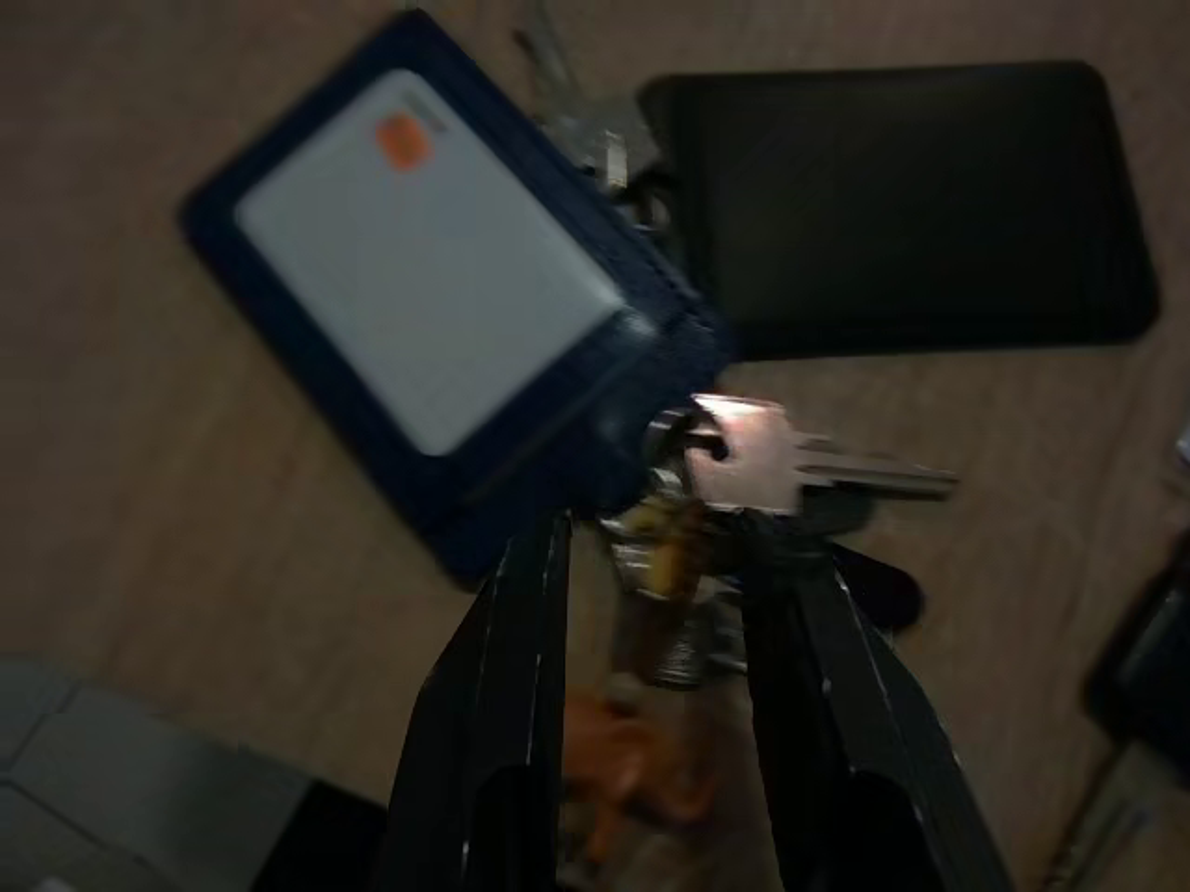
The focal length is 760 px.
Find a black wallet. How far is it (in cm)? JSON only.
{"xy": [895, 203], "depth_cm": 16.2}
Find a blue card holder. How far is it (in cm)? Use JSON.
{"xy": [436, 300], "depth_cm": 15.1}
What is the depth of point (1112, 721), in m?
0.143
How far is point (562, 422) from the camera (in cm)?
14.6
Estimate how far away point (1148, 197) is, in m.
0.167
